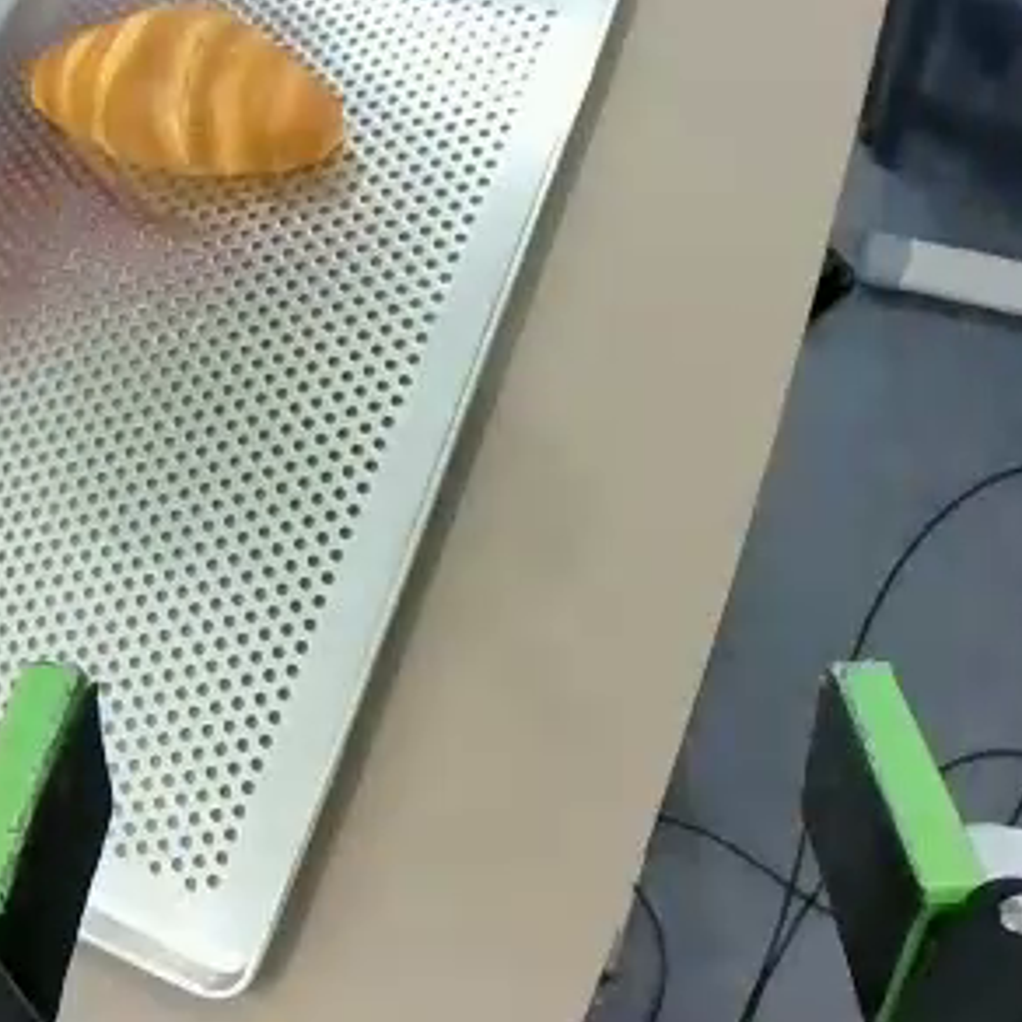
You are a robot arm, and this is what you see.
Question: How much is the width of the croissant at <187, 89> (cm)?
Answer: 7.0 cm

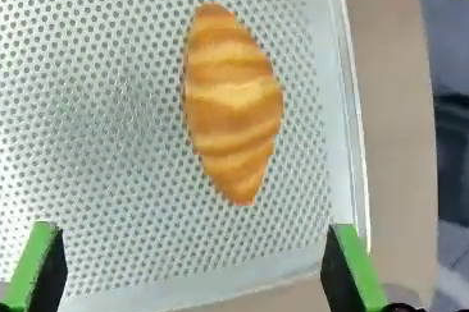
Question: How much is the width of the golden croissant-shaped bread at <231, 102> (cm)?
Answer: 7.0 cm

